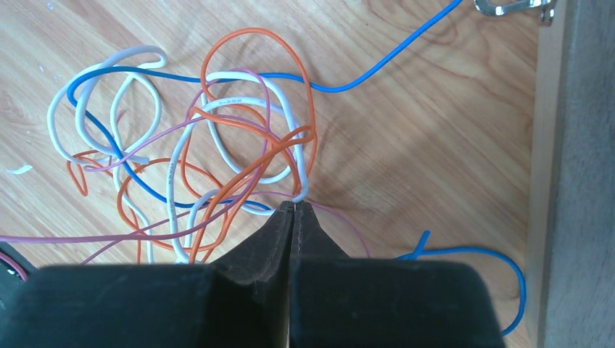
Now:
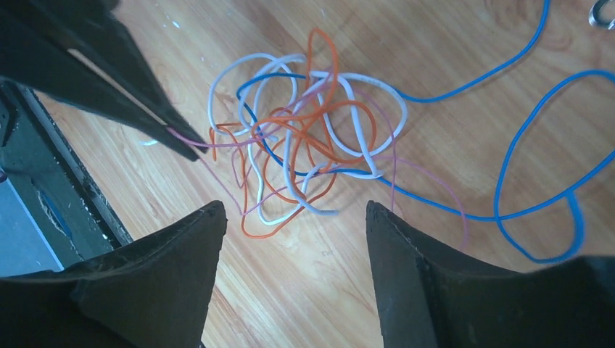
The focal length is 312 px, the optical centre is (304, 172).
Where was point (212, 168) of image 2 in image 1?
[99, 196]
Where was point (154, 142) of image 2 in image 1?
[25, 170]
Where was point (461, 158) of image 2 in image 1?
[353, 177]
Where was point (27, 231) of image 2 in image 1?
out of view
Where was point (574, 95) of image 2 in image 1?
[465, 100]
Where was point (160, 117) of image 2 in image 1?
moved
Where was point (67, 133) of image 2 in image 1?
out of view
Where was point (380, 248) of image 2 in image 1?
on the gripper
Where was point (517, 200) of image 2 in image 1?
[418, 220]
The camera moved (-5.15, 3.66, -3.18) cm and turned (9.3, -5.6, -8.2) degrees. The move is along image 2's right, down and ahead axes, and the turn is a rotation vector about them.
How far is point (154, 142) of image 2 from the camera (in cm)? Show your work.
In image 1: (25, 170)
Lens distortion: small
Corrected for the turn = (25, 170) rotated by (-9.3, 5.6, 8.2) degrees = (74, 184)
Parallax in x = 74 - 154 = -80 px
Pixels from centre = 74 - 304 = -230 px
Depth = (focal length * move right - pixels from centre * move ahead) / parallax = (312 * (-5.15) - (-230) * (-3.18)) / (-80) = (-1606.8 - 731.4) / (-80) = -2338.2 / (-80) = 29.2 cm
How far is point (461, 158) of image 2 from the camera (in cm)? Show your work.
In image 1: (353, 177)
Lens distortion: small
Corrected for the turn = (353, 177) rotated by (-9.3, 5.6, 8.2) degrees = (381, 238)
Parallax in x = 381 - 461 = -80 px
Pixels from centre = 381 - 304 = 77 px
Depth = (focal length * move right - pixels from centre * move ahead) / parallax = (312 * (-5.15) - 77 * (-3.18)) / (-80) = (-1606.8 - (-244.86)) / (-80) = -1361.94 / (-80) = 17.0 cm
